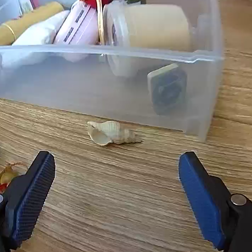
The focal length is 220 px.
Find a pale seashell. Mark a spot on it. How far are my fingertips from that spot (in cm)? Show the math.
Where the fingertips would meet: at (117, 161), depth ≈ 12.9 cm
Pale seashell: at (112, 134), depth ≈ 15.9 cm
Forward = object depth - fingertip depth = 15.9 - 12.9 = 3.0 cm
Right of the fingertips ≈ -0.4 cm
Down from the fingertips ≈ -1.3 cm
Distance = √(forward² + right² + down²) = √(3.0² + (-0.4)² + (-1.3)²) = 3.3 cm
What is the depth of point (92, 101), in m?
0.167
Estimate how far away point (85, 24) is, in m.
0.196
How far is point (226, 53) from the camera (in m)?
0.211
